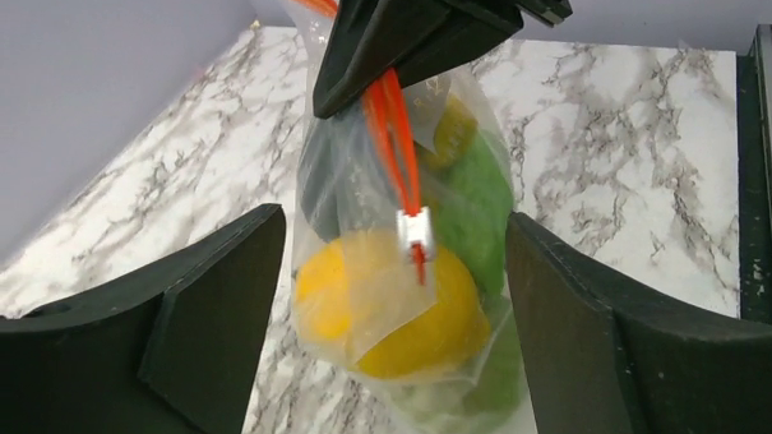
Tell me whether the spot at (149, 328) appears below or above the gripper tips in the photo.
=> below
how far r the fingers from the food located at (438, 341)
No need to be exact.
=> about 3 in
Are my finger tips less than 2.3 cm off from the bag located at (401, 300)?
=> nope
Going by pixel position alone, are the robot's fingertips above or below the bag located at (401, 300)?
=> above
